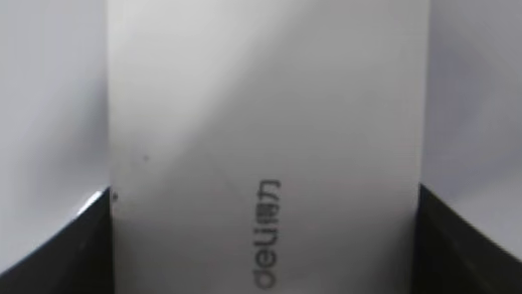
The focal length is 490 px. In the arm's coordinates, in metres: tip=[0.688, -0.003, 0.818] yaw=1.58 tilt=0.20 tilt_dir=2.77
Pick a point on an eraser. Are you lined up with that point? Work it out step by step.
Eraser: pixel (266, 127)
Where the gripper would land: (262, 212)
Error right in the picture ≈ -0.002 m
Error up in the picture ≈ 0.028 m
Picture right, in the arm's axes = (cos(yaw), sin(yaw)) = (cos(1.58), sin(1.58)) = (-0.009, 1.000)
Picture up, in the arm's axes = (-sin(yaw), cos(yaw)) = (-1.000, -0.009)
Move = error right · picture right + error up · picture up = -0.002 · (-0.009, 1.000) + 0.028 · (-1.000, -0.009) = (-0.028, -0.002) m
Goal = tip + move = (0.688, -0.003) + (-0.028, -0.002) = (0.660, -0.005) m
Length of the move = √((-0.028)² + (-0.002)²) = 0.028 m
Lined up (within 0.02 m)? 0.028 ≥ 0.02, so no
